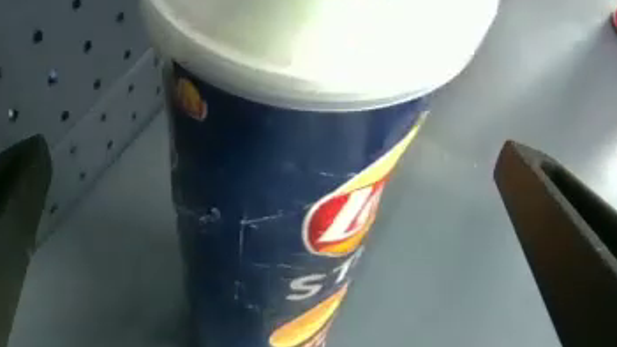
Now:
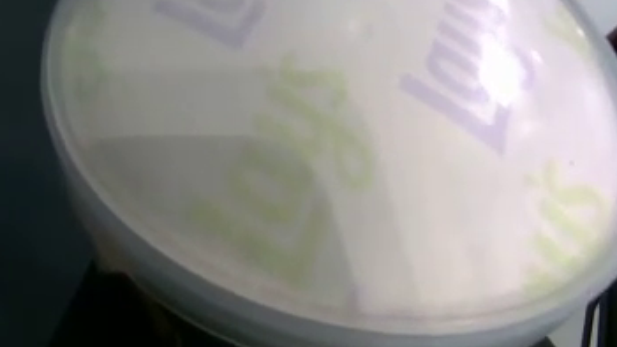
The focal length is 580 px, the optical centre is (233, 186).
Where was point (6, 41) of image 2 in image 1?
hidden
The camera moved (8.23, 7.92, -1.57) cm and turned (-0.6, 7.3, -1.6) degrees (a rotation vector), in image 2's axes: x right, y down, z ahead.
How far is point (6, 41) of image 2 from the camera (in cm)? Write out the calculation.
Same point in image 1: hidden, so can't triangulate
Depth ≈ 34.5 cm
